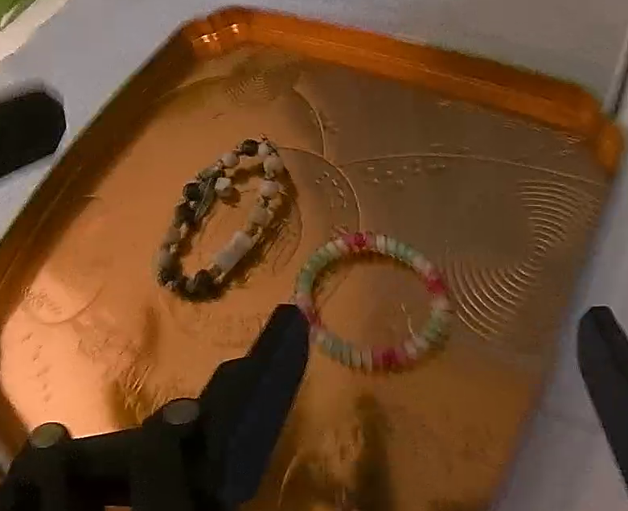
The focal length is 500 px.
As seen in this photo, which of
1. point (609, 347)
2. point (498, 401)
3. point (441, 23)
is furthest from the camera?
point (441, 23)

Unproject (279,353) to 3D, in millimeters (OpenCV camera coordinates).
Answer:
(-8, 20, 101)

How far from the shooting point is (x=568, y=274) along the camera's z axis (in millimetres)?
153

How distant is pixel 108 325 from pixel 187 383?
0.051 meters

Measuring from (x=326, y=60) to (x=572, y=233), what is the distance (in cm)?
15.3

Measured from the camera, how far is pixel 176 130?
0.822 ft

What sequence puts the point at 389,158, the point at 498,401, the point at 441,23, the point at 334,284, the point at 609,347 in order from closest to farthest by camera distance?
the point at 609,347
the point at 498,401
the point at 334,284
the point at 389,158
the point at 441,23

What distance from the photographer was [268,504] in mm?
148

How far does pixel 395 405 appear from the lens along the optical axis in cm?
15.2

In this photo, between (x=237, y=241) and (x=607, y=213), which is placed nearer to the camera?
(x=607, y=213)

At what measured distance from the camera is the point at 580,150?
175 mm

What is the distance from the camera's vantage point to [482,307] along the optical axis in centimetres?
15.9

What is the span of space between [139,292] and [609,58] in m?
0.243

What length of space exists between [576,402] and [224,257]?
0.135 metres

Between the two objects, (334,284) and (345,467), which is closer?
(345,467)

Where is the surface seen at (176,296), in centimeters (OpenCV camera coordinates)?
(-5.7, 1.8, 19.8)

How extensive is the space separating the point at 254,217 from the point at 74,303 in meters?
0.101

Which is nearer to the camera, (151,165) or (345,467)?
(345,467)

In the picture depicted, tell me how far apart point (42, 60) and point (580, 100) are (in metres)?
0.409

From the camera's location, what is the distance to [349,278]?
17.8 centimetres

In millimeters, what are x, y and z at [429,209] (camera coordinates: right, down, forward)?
(44, -17, 184)

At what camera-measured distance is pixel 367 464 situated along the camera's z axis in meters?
0.146

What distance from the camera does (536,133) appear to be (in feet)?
0.610
